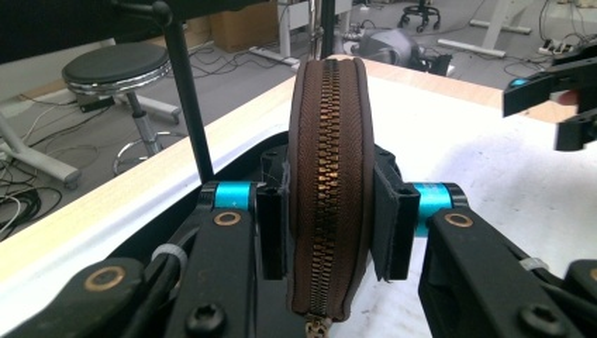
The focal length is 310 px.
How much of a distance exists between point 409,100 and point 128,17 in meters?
0.39

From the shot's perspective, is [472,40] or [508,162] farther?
[472,40]

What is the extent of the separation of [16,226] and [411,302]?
143.9 cm

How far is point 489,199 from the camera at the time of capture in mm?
292

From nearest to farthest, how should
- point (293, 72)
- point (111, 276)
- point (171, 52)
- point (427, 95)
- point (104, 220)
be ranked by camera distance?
point (111, 276) → point (171, 52) → point (104, 220) → point (427, 95) → point (293, 72)

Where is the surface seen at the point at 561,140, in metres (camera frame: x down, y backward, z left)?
(-0.019, -0.204, -0.179)

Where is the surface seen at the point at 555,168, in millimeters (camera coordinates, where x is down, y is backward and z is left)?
(1, -323, -276)

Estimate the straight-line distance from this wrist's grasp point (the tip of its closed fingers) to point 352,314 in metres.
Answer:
0.14

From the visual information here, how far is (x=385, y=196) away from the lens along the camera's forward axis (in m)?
0.08

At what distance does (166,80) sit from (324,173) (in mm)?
2222

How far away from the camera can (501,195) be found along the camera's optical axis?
0.30 metres

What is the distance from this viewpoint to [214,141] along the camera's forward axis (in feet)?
1.29

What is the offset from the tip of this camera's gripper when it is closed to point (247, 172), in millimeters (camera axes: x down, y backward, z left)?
(-2, -200, 62)

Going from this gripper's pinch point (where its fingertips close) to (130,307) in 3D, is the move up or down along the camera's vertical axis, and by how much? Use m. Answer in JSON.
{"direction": "down", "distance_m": 0.017}

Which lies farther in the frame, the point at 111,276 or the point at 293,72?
the point at 293,72

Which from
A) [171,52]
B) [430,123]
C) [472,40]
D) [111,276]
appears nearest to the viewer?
[111,276]

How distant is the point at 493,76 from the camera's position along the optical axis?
6.709 feet

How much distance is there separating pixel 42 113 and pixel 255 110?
1.92 meters

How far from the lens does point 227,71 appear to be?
2147 mm

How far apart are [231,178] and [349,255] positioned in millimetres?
223

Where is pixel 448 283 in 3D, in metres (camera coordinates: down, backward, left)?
(0.024, -0.064, -0.032)

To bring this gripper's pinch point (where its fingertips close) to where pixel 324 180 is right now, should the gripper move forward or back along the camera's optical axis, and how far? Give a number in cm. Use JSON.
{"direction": "back", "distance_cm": 2.9}

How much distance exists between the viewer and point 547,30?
2.55m

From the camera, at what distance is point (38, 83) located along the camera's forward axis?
1.36 meters

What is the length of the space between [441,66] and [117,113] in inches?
74.91

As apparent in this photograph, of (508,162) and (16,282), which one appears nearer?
(16,282)

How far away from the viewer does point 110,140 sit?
1.51 m
